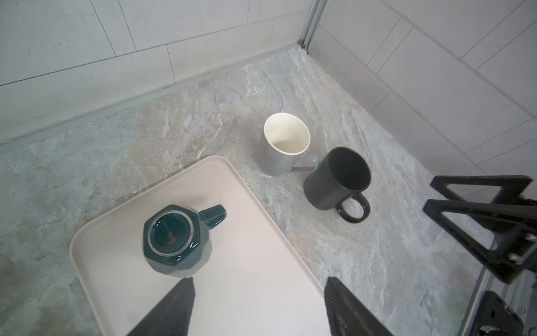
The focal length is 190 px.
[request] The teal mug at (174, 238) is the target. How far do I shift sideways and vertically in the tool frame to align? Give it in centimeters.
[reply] left 9.3; down 5.8
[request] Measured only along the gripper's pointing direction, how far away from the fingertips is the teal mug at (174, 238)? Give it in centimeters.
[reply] 8.8
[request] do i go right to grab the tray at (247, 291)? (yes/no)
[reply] No
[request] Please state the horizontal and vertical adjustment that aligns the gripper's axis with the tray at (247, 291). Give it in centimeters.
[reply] left 2.1; down 19.2
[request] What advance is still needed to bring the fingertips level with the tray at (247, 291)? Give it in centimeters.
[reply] 12.2
